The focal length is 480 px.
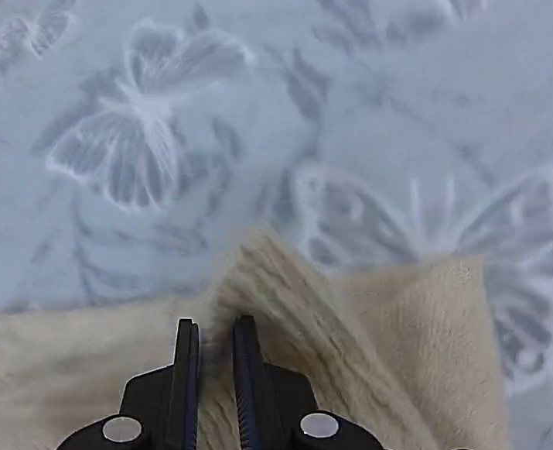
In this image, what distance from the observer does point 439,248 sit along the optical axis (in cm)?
16.0

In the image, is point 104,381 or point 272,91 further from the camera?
point 272,91

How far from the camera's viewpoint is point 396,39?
0.20 meters

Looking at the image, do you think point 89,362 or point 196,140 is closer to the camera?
point 89,362

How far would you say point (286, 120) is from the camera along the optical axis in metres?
0.21

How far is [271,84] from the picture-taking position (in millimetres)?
217

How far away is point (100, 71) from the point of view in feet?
0.92

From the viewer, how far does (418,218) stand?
0.17 m

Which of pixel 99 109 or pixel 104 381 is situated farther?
pixel 99 109

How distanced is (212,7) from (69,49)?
12.7 cm

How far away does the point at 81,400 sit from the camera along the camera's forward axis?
182 mm

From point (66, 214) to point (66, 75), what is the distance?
11.9cm

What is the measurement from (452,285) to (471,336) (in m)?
0.02

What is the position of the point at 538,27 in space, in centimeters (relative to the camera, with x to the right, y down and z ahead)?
(11.5, -8.2, 17.1)

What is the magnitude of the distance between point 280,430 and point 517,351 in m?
0.10

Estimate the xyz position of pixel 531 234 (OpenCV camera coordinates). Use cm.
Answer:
(8.8, 0.3, 14.8)

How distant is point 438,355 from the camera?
0.489 feet
